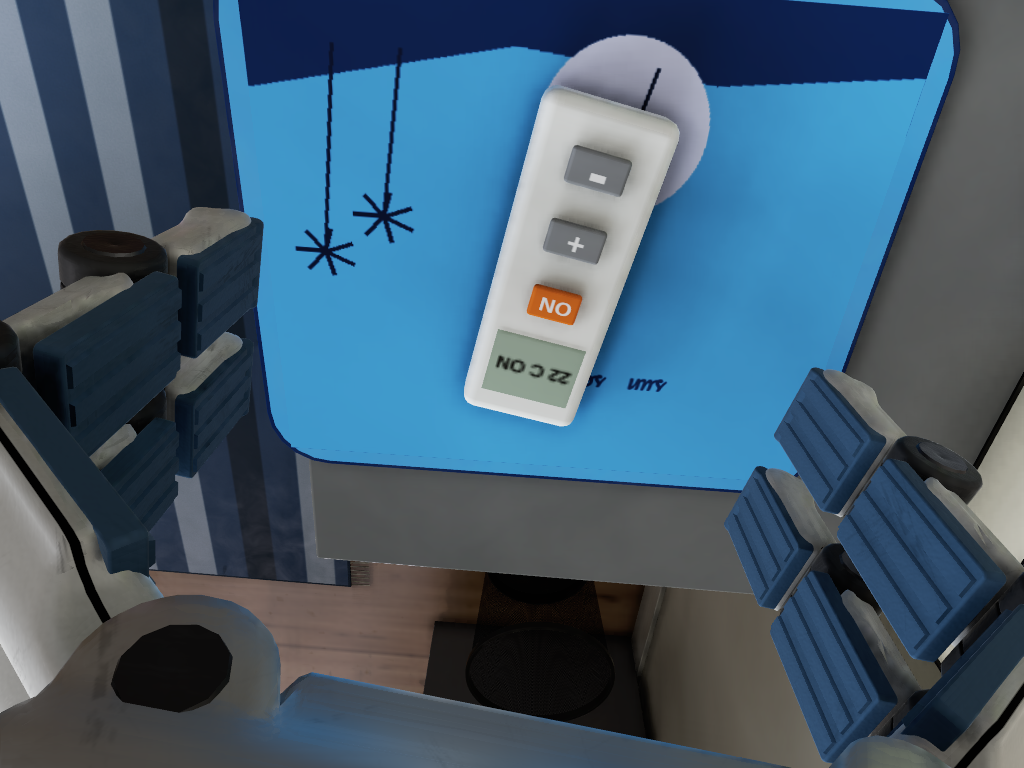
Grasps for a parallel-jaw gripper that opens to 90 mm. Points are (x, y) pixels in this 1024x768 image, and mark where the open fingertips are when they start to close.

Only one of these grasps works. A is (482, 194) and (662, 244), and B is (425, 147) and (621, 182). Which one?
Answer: A

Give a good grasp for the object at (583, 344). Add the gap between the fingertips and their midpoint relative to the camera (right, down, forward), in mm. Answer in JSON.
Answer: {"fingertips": [[468, 243], [644, 290]], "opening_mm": 68, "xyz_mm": [17, -43, 240]}

